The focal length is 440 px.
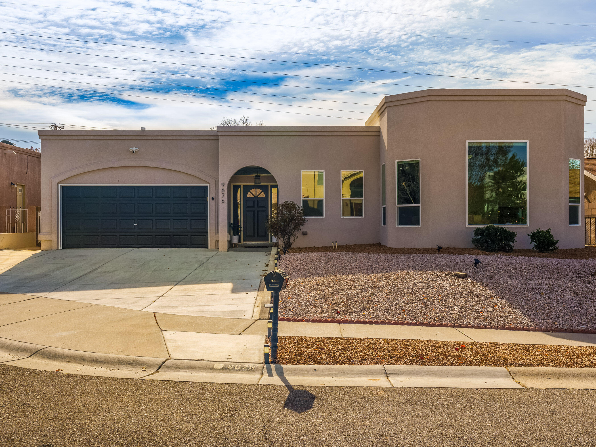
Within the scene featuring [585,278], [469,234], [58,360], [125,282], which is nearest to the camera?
[58,360]

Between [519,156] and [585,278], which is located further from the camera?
[519,156]

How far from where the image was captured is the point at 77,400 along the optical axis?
170 inches

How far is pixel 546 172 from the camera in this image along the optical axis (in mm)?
12884

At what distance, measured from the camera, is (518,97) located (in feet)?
42.4

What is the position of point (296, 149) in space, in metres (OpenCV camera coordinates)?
(-0.06, -2.58, 15.18)

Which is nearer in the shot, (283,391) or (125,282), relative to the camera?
(283,391)

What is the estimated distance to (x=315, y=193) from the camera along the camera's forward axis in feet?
49.7

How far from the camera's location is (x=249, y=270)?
1152 cm

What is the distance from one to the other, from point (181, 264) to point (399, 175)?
23.1 ft

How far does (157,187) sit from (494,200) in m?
11.3

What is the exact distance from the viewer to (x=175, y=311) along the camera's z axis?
7817 mm

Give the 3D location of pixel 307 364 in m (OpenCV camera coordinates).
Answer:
(0.11, 1.70, 5.27)

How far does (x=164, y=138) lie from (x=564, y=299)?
513 inches

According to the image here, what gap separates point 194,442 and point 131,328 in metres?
3.65

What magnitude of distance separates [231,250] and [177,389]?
10.7 m

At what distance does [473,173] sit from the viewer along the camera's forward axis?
42.4 ft

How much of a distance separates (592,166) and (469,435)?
24580 mm

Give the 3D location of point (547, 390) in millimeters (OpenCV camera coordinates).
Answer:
(2650, 1770, 4587)

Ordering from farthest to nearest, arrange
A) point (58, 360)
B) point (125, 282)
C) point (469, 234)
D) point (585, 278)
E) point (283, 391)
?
point (469, 234) → point (125, 282) → point (585, 278) → point (58, 360) → point (283, 391)

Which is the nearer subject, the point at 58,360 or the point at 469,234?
the point at 58,360

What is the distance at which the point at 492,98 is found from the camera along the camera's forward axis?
1298 cm

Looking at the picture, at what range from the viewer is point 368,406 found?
4179mm
